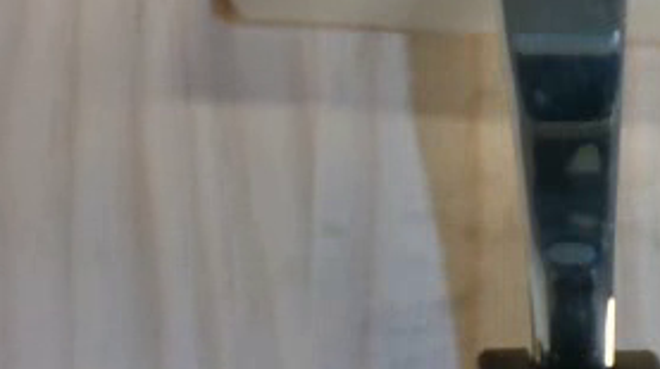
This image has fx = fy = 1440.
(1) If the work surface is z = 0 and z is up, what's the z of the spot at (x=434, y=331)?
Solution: 0.0 inches.
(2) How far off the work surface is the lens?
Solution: 9.4 inches.
